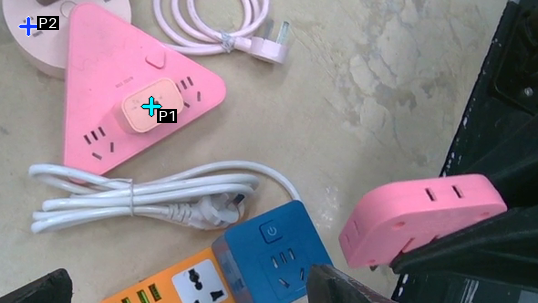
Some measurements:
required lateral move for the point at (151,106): left
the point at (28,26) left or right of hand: left
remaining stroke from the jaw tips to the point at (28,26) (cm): 23.3
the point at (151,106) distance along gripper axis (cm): 15.4
